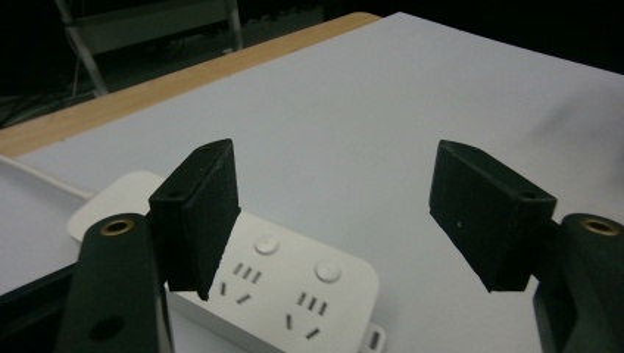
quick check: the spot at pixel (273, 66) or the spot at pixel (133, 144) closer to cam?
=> Looks like the spot at pixel (133, 144).
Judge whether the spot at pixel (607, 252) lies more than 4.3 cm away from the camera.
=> Yes
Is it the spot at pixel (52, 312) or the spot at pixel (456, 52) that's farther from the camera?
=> That's the spot at pixel (456, 52).
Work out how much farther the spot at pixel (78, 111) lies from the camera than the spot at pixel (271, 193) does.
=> Estimated 10.8 cm.
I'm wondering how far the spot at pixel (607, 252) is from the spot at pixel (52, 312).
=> Somewhere around 11.1 cm.
